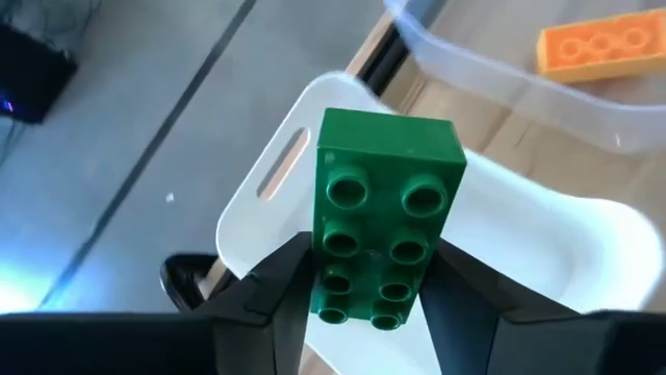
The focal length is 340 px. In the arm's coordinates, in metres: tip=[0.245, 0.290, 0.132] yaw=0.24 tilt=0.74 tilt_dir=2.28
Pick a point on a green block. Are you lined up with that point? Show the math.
Green block: at (383, 227)
Spot straight below the gripper: (366, 249)
Offset right in the image ≈ 0.013 m
Offset up in the image ≈ 0.002 m
Image right, in the arm's axes = (cos(yaw), sin(yaw)) = (cos(0.24), sin(0.24)) = (0.971, 0.238)
Image up, in the arm's axes = (-sin(yaw), cos(yaw)) = (-0.238, 0.971)
Move = offset right * image right + offset up * image up = 0.013 * (0.971, 0.238) + 0.002 * (-0.238, 0.971) = (0.012, 0.005) m
Target = tip + move = (0.245, 0.290) + (0.012, 0.005) = (0.257, 0.295) m
Distance to move = sqrt(0.012^2 + 0.005^2) = 0.013 m
Lined up (within 0.02 m)? 0.013 < 0.02, so yes
